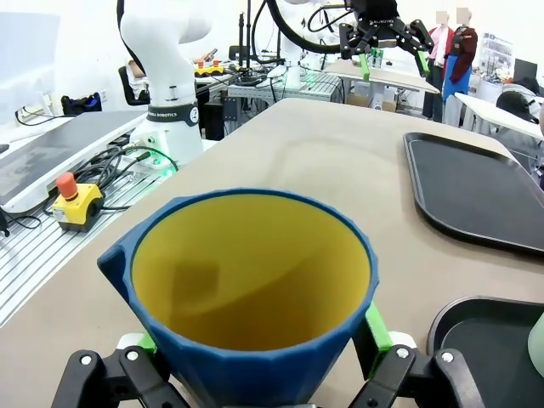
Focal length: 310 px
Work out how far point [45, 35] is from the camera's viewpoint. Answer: 0.90m
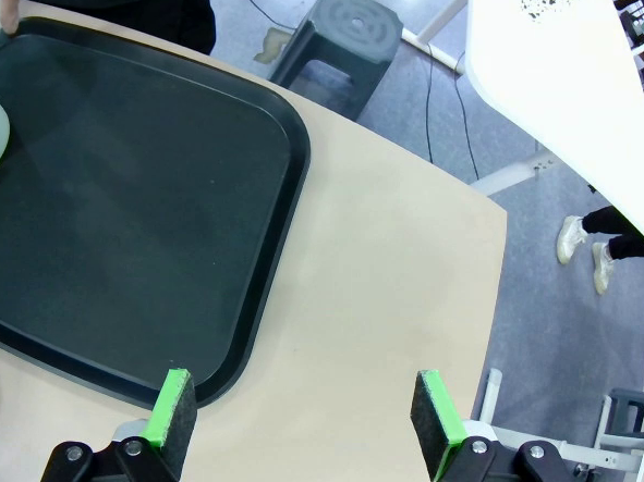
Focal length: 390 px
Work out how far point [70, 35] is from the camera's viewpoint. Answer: 0.27m
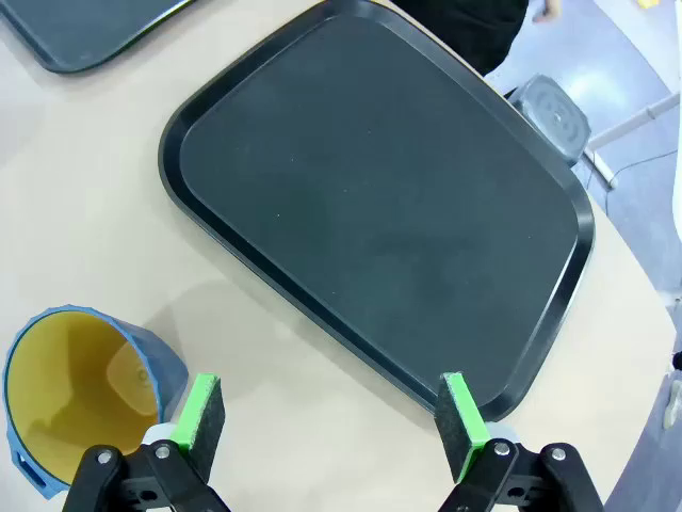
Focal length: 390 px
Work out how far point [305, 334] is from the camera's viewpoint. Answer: 0.26m
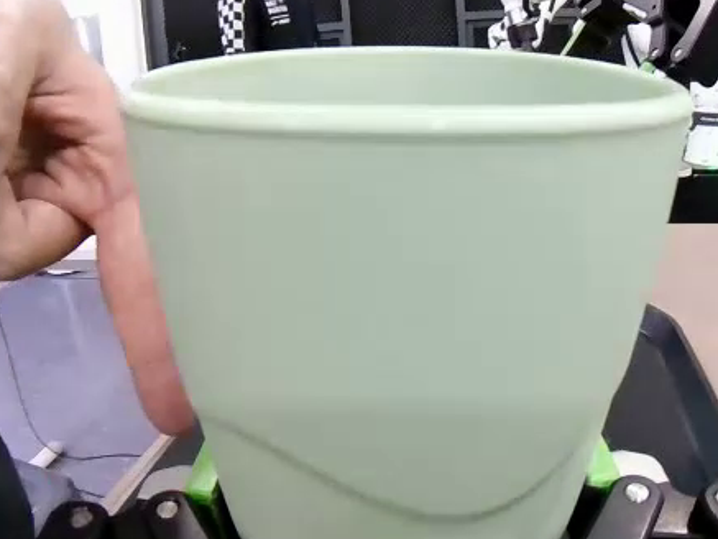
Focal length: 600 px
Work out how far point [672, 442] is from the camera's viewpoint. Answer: 0.24m
